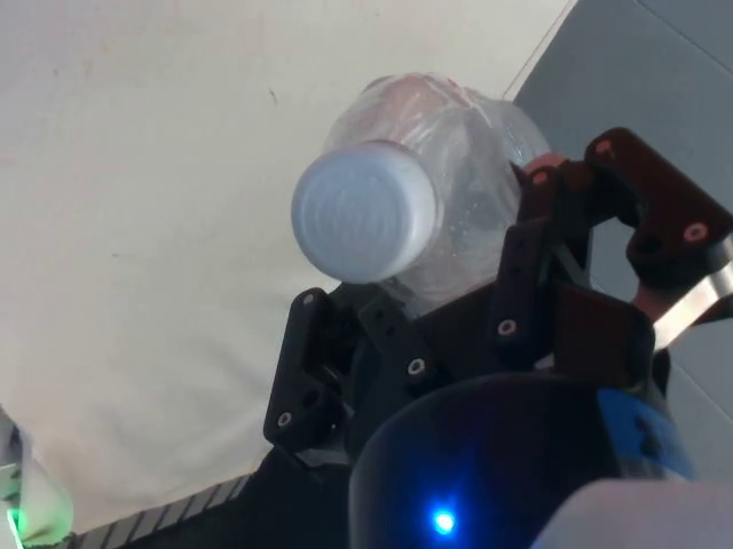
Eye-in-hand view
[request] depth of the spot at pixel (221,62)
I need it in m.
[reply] Estimated at 0.430 m.
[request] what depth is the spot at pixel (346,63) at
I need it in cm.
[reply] The camera is 49.8 cm from the spot at pixel (346,63).
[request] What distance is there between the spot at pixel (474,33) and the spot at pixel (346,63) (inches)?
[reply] Roughly 5.0 in in a straight line.
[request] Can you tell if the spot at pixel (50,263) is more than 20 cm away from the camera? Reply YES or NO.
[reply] YES.
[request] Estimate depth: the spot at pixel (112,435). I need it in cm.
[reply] 69.5 cm, roughly.
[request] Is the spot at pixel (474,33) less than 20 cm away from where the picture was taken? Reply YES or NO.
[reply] NO.
